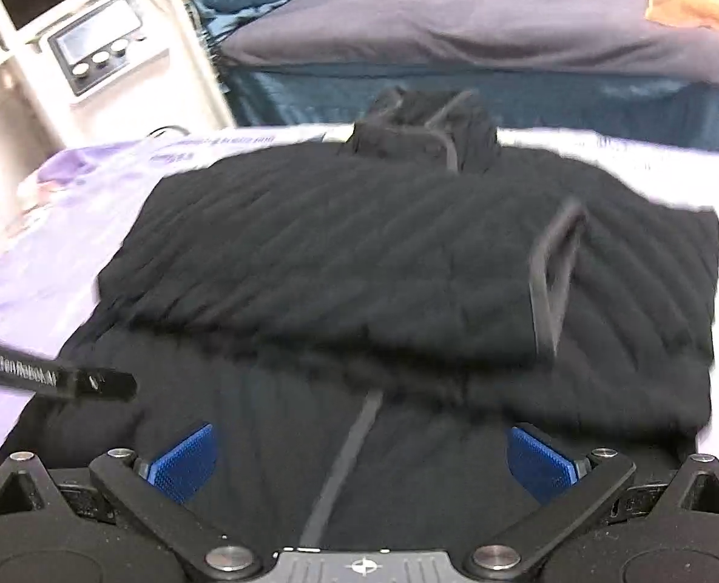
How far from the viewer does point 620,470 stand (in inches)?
2.99

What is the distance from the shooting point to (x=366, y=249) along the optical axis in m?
0.274

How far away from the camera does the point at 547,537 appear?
5.8 centimetres

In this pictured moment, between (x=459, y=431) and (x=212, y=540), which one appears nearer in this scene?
(x=212, y=540)

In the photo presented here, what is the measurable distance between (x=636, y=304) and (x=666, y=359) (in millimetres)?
37

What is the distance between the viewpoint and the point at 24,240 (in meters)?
0.609

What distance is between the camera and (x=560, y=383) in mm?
212

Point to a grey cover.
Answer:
[469, 40]

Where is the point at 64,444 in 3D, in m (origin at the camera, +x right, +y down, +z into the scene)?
(-0.226, 0.113, 0.278)

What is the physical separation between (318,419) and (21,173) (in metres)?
1.181

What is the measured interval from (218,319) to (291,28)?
105.7 centimetres

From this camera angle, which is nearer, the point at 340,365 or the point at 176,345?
the point at 340,365

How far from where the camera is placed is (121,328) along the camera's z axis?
34.8 cm

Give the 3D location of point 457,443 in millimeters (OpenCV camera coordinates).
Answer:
(51, 79, 225)

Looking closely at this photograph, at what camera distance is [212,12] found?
116.4cm

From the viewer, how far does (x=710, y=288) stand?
0.741ft

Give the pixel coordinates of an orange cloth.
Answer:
(712, 9)

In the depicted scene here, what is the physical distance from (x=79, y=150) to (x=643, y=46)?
0.984m

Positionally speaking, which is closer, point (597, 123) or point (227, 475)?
point (227, 475)
